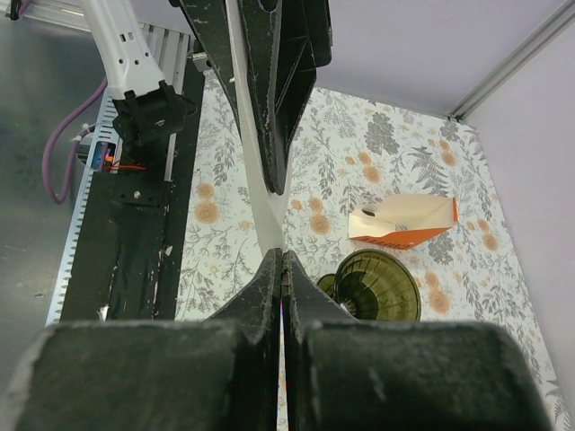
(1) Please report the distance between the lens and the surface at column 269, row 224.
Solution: 6.3 inches.
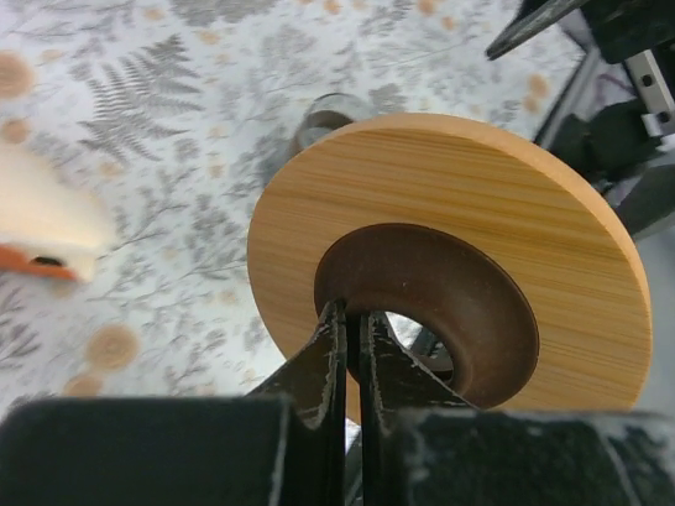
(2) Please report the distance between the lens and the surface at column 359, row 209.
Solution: 5.1 inches.
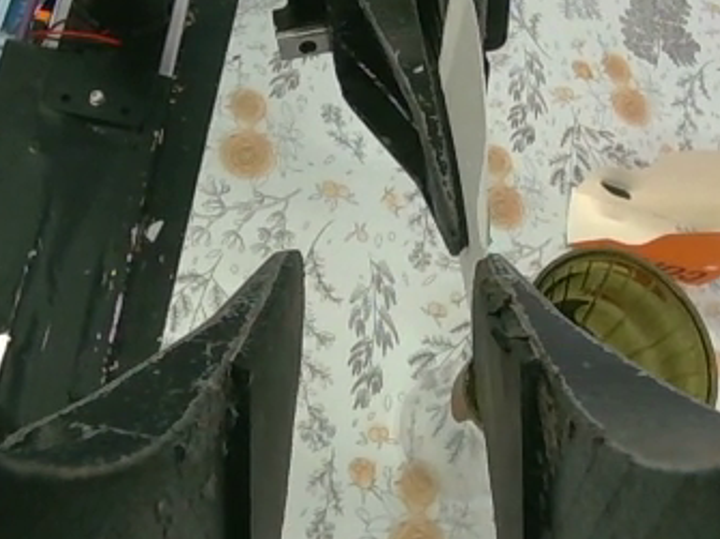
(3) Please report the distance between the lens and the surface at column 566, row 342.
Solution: 4.0 inches.
